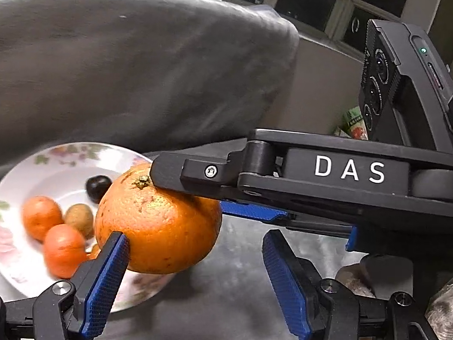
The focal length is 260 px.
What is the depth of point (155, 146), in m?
0.332
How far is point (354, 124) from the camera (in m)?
0.596
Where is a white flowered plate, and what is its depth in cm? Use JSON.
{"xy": [57, 172], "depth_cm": 23.8}
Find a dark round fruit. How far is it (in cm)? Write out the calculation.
Pixel: (95, 185)
Edges: (88, 197), (103, 175)
Span in pixels = √((103 − 88)² + (197 − 175)²) = 27 px
Physical span ≈ 2.5 cm
Distance from the camera = focal length × physical span / span in pixels = 260 × 2.5 / 27 = 24.1 cm
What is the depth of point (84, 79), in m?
0.224
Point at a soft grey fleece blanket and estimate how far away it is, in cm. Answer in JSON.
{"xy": [127, 46], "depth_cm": 22.7}
